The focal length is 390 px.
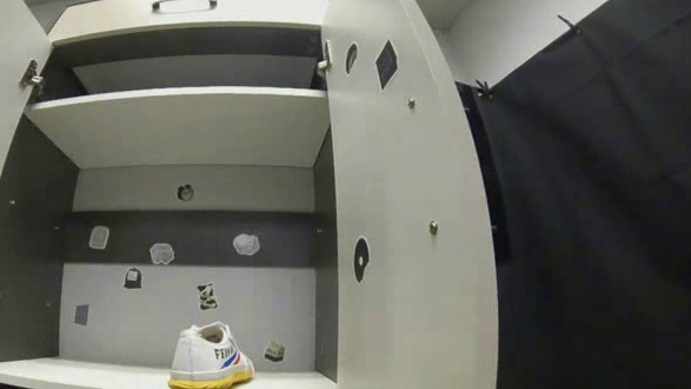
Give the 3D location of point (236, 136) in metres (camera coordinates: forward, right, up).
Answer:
(0.634, -0.183, 0.120)

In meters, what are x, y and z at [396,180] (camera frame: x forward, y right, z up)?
(0.281, 0.038, 0.012)

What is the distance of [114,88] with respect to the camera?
2.167 ft

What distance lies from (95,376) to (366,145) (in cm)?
48.3

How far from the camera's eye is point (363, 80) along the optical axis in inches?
14.64

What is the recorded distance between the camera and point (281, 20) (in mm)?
572

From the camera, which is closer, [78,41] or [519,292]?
[78,41]

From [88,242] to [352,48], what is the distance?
0.614 meters

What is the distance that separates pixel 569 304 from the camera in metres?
0.786

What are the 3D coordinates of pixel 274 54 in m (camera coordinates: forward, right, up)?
(0.649, -0.111, 0.297)

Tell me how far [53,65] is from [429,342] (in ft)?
2.384

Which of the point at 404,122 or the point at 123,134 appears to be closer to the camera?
the point at 404,122

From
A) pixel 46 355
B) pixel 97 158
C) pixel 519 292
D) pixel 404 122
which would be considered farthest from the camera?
pixel 519 292

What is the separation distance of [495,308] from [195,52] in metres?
0.660

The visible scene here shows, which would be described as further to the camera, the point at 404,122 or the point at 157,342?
the point at 157,342

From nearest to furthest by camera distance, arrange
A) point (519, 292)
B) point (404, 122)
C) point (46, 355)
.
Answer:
point (404, 122) < point (46, 355) < point (519, 292)

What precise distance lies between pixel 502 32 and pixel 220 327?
1.956 metres

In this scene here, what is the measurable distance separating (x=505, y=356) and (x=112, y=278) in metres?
0.990

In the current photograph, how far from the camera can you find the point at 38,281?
18.65 inches

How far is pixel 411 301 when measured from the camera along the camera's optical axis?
23.1cm

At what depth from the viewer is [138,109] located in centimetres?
51.5

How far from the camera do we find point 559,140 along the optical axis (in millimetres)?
937

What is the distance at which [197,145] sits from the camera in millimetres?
653
